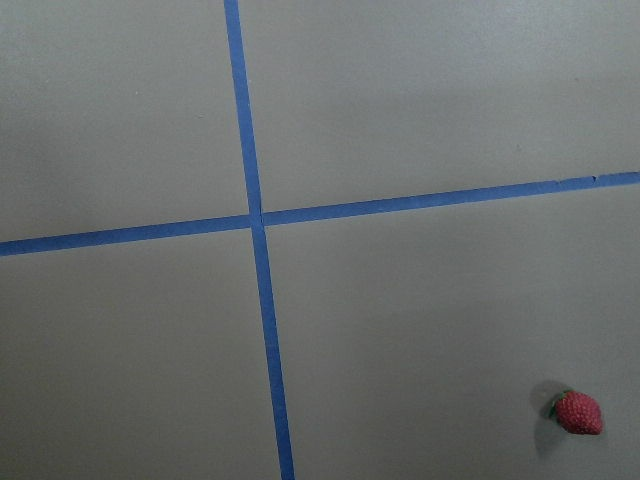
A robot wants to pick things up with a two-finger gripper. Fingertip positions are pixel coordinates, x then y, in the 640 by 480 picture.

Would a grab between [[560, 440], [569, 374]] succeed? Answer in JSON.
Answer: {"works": true}

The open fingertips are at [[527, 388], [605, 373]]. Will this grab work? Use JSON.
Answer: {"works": false, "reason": "slips"}

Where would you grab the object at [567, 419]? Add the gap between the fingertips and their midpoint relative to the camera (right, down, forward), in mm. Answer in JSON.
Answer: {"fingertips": [[552, 438], [586, 379]], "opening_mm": 53, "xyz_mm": [193, 129, 359]}

